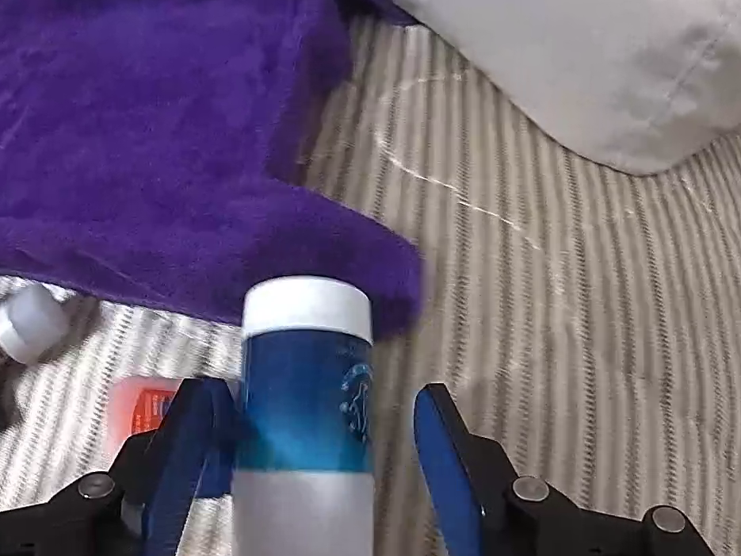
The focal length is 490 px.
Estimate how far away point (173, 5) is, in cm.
25.5
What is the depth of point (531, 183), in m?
0.18
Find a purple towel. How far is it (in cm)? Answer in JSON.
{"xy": [104, 132], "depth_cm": 20.8}
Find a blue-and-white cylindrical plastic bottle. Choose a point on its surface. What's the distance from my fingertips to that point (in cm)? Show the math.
Where the fingertips would meet: pixel (318, 403), depth ≈ 12.9 cm
Blue-and-white cylindrical plastic bottle: pixel (302, 469), depth ≈ 10.1 cm
Forward = object depth - fingertip depth = 10.1 - 12.9 = -2.8 cm
Right of the fingertips ≈ -0.4 cm
Down from the fingertips ≈ 0.7 cm
Straight-line distance = sqrt(forward^2 + right^2 + down^2) = sqrt((-2.8)^2 + (-0.4)^2 + 0.7^2) = 2.9 cm
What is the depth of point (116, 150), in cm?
20.1
